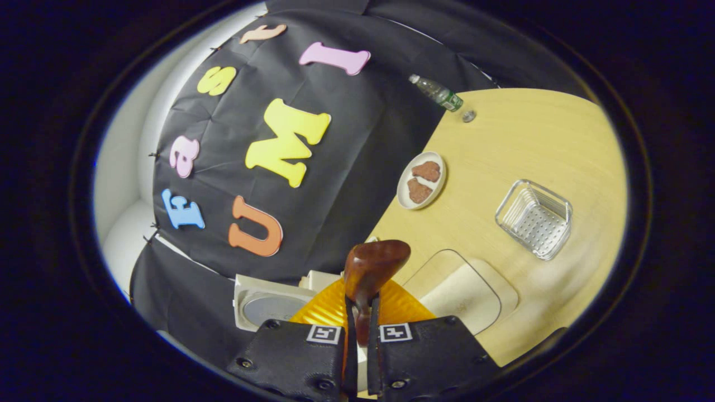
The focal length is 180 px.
the spot at <244, 257> to the bottle near <438, 94> depth separation: 16.3 in
d_depth(the spot at <325, 130>, the small cap near <468, 115>): 10.6 in
estimated depth of the plate near <422, 180>: 21.1 in
distance from camera to the spoon near <371, 265>: 3.1 in
